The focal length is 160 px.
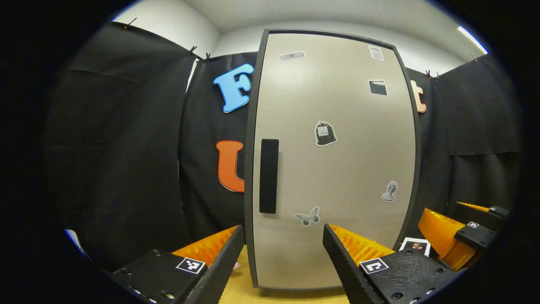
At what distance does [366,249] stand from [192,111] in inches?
41.35

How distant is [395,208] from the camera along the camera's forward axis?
24.1 centimetres

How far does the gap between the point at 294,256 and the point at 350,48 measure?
1.827 feet

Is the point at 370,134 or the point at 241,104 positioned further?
the point at 241,104

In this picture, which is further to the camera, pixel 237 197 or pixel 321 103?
pixel 237 197

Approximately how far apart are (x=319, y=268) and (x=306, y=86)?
441mm

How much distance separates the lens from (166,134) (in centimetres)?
77.4

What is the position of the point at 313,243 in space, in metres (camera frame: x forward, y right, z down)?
(0.257, 0.080, 0.204)

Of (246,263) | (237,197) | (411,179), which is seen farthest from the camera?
(237,197)

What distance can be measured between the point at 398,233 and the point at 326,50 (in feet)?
1.710

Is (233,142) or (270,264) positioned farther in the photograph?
(233,142)

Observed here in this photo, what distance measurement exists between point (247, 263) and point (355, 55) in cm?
91.6

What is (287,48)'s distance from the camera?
294mm

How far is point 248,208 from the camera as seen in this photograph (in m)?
0.281

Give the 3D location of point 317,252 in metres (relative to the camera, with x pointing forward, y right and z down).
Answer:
(0.255, 0.090, 0.234)

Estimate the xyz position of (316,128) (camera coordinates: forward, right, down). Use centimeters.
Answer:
(27.1, 8.2, -4.8)

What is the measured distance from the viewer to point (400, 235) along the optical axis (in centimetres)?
23.2

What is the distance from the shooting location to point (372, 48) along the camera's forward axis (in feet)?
0.885

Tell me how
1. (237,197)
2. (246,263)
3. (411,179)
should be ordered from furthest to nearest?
(237,197) > (246,263) > (411,179)

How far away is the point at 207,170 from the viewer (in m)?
0.840

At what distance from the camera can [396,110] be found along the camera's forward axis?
0.253 meters

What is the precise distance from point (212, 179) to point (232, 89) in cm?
59.5

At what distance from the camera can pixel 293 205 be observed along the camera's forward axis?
0.874 feet
